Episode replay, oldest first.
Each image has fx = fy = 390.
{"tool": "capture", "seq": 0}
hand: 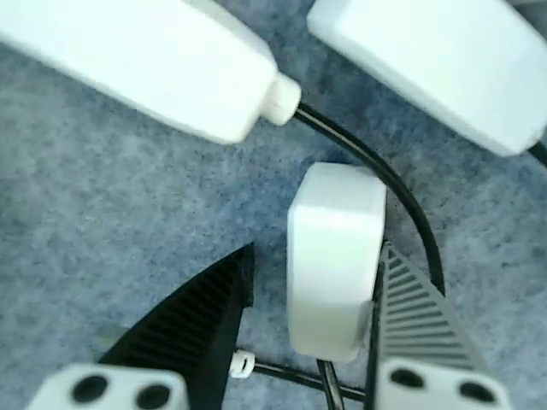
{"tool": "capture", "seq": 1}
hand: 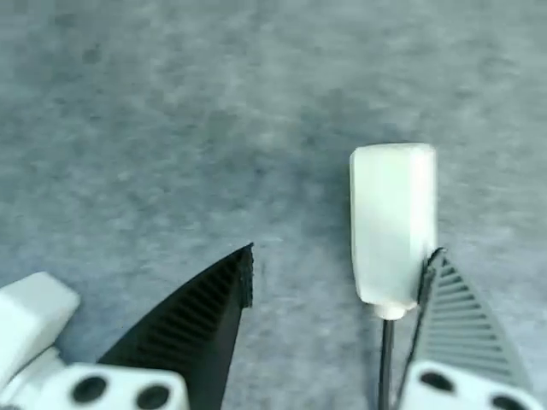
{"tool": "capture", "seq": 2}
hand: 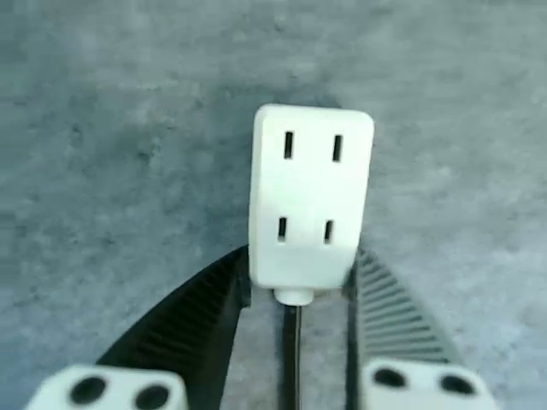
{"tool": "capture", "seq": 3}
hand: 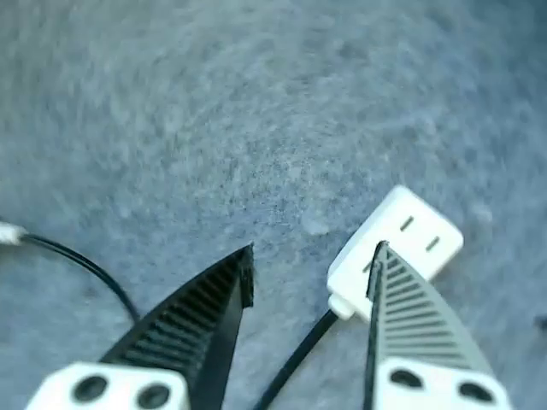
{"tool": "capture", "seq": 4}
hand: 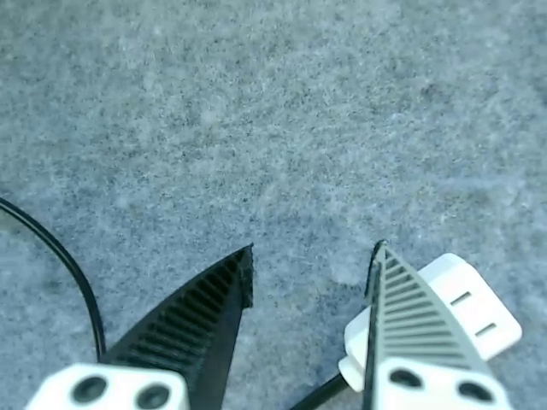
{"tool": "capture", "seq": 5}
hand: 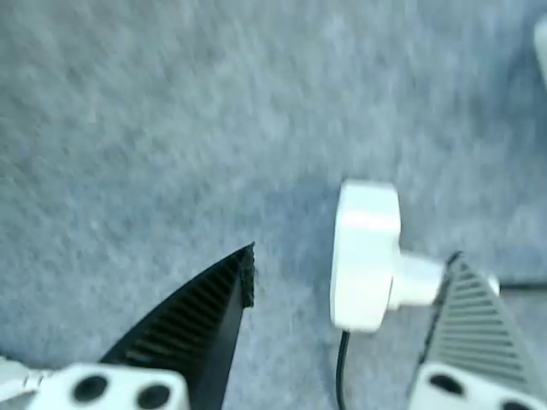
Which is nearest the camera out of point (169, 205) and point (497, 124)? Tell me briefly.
Point (497, 124) is in front.
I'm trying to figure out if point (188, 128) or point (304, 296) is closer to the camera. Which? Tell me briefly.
It's point (188, 128).
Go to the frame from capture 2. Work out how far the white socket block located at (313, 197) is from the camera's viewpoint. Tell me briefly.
The white socket block located at (313, 197) sits about 10.4 centimeters away.
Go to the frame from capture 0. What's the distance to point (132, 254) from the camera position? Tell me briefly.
Close to 12.4 centimeters.
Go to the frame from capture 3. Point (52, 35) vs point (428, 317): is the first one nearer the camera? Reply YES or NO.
NO.
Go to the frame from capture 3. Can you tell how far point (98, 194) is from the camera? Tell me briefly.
18.8 centimeters or so.
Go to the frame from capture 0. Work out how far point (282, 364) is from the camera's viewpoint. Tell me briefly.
Somewhere near 14.6 centimeters.
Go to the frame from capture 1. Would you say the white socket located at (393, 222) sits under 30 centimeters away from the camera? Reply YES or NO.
YES.
